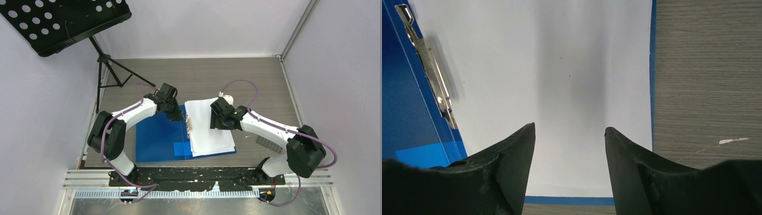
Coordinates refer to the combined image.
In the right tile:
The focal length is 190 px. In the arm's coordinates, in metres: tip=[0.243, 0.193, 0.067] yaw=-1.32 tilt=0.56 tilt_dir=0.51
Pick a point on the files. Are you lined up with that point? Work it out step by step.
Files: pixel (561, 76)
Going straight down, the gripper lands at: (578, 106)
Error right in the picture ~ -0.017 m
Error up in the picture ~ 0.031 m
Picture right, in the arm's axes = (cos(yaw), sin(yaw)) = (cos(-1.32), sin(-1.32)) = (0.248, -0.969)
Picture up, in the arm's axes = (-sin(yaw), cos(yaw)) = (0.969, 0.248)
Move = error right * picture right + error up * picture up = -0.017 * (0.248, -0.969) + 0.031 * (0.969, 0.248) = (0.026, 0.024) m
Target = tip + move = (0.243, 0.193) + (0.026, 0.024) = (0.269, 0.217) m
Distance to move = sqrt(0.026**2 + 0.024**2) = 0.035 m
Lined up (within 0.02 m)? 0.035 >= 0.02, so no
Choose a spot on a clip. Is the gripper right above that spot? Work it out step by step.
Clip: pixel (428, 74)
Going straight down, the gripper lands at: (578, 106)
Error right in the picture ~ -0.146 m
Error up in the picture ~ 0.033 m
Picture right, in the arm's axes = (cos(yaw), sin(yaw)) = (cos(-1.32), sin(-1.32)) = (0.248, -0.969)
Picture up, in the arm's axes = (-sin(yaw), cos(yaw)) = (0.969, 0.248)
Move = error right * picture right + error up * picture up = -0.146 * (0.248, -0.969) + 0.033 * (0.969, 0.248) = (-0.004, 0.150) m
Target = tip + move = (0.243, 0.193) + (-0.004, 0.150) = (0.239, 0.343) m
Distance to move = sqrt((-0.004)**2 + 0.150**2) = 0.150 m
Lined up (within 0.02 m)? 0.150 >= 0.02, so no
